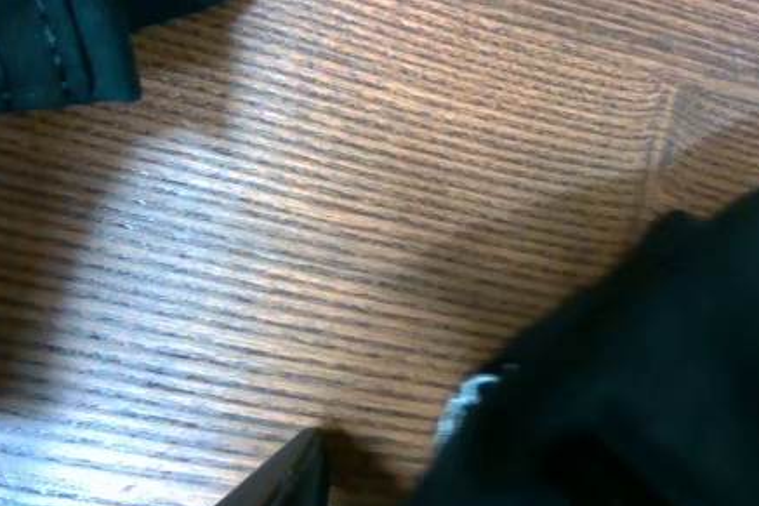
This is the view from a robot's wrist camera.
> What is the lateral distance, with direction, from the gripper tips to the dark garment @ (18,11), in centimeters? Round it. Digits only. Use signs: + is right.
-5
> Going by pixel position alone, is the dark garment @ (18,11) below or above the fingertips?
above
